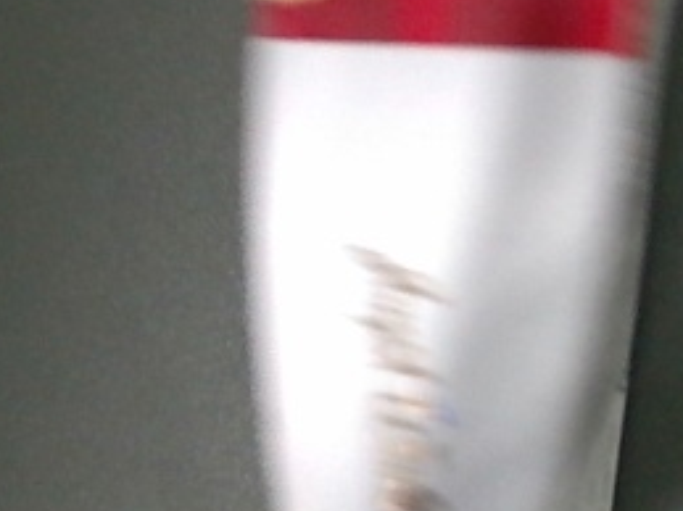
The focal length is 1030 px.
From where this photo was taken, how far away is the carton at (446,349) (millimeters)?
125 millimeters

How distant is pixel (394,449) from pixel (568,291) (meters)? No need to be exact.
0.03 meters

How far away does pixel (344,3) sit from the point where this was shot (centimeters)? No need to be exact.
12 centimeters

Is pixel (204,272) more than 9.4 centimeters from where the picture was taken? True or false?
true

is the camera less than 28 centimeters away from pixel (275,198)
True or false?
true

